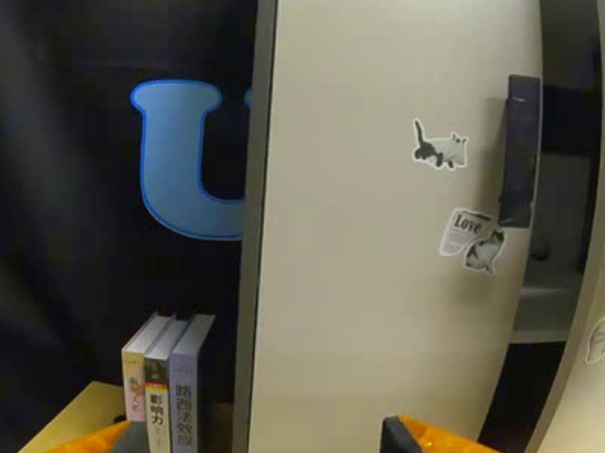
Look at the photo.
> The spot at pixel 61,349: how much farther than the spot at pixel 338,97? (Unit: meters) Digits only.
0.472
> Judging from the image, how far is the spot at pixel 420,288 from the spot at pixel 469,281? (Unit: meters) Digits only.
0.048
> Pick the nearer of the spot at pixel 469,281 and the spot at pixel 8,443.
spot at pixel 469,281
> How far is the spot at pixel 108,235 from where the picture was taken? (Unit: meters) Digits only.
0.838
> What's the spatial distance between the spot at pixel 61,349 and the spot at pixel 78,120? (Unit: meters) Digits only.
0.526
